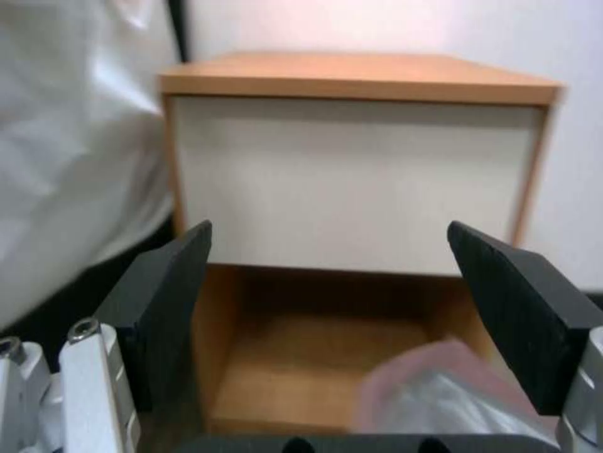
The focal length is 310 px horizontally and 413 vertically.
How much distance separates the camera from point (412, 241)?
331 mm

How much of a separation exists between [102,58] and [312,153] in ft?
0.697

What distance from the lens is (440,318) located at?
568 mm

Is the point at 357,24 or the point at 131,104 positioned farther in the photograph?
the point at 357,24

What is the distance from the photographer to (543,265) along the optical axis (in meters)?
0.092

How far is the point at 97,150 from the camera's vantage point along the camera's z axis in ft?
0.894

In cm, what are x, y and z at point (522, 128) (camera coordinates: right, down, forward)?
(20.2, -6.6, 28.0)

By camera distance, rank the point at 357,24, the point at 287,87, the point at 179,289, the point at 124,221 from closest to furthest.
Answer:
the point at 179,289
the point at 287,87
the point at 124,221
the point at 357,24

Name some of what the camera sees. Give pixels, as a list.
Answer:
- bag (433,391)

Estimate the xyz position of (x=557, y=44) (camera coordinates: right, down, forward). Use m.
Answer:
(0.449, -0.237, 0.537)

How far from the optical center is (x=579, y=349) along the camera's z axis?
2.91 inches

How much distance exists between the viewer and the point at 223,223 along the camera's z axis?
13.78 inches

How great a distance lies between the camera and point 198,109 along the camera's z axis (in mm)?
310

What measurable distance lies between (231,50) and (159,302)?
0.587m

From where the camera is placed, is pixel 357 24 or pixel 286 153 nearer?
pixel 286 153

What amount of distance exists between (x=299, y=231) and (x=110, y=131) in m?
0.200

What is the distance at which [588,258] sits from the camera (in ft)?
2.164

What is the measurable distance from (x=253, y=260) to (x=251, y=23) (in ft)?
1.274
